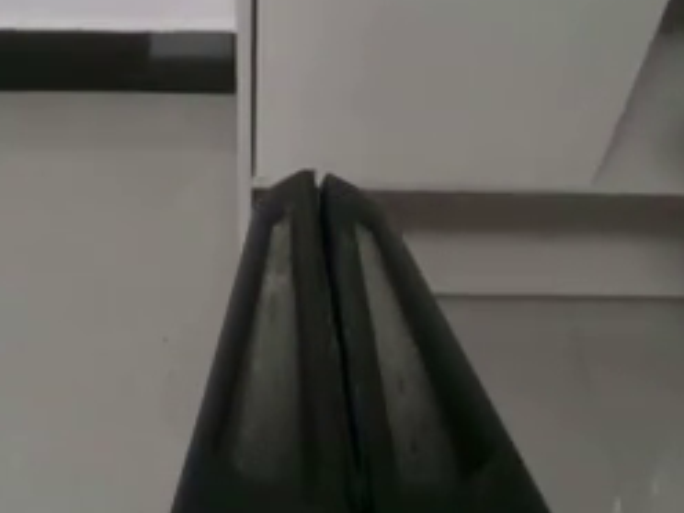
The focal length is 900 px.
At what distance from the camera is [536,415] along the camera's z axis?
30.78 inches

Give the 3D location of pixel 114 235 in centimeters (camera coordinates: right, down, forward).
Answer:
(-21.9, -1.9, 83.8)

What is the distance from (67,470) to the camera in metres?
0.698

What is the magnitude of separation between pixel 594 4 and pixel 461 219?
0.292 m

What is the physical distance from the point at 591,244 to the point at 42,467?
525 millimetres

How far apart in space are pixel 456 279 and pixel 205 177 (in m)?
0.264

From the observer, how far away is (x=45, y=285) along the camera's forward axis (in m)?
0.800

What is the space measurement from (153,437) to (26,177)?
0.313 metres

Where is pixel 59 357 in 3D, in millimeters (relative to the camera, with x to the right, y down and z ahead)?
(-247, 87, 757)

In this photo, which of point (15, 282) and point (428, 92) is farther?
point (15, 282)

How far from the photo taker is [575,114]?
0.666m

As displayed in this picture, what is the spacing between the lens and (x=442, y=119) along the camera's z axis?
661 mm

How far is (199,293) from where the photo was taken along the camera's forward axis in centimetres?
81.2

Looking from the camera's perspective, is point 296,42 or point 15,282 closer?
point 296,42

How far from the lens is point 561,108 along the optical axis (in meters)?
0.662

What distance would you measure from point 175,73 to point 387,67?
0.397m

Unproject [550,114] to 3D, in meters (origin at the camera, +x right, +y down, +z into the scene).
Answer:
(0.145, -0.102, 0.664)

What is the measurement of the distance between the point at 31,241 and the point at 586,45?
0.517 metres

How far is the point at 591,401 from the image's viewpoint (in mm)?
797

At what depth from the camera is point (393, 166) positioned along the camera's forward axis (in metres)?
0.695
